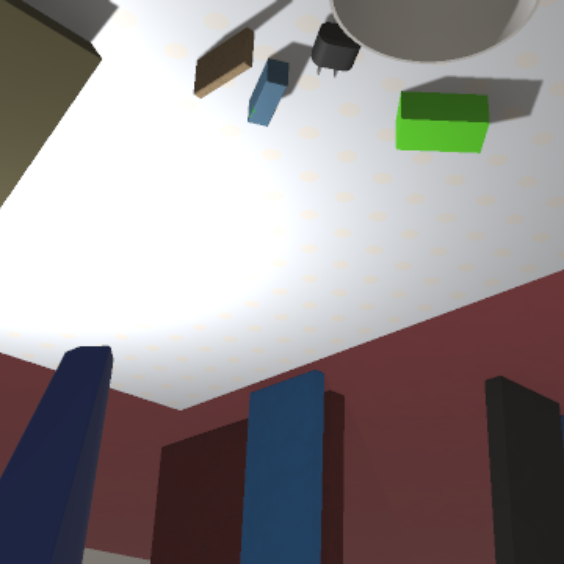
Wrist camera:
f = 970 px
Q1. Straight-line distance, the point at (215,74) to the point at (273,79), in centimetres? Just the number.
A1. 4.5

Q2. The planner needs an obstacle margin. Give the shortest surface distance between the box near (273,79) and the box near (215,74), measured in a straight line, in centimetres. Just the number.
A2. 2.7

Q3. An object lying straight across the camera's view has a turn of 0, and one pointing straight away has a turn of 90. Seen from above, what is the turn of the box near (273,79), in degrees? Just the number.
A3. 73

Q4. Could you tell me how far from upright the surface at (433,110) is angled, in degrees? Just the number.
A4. 0

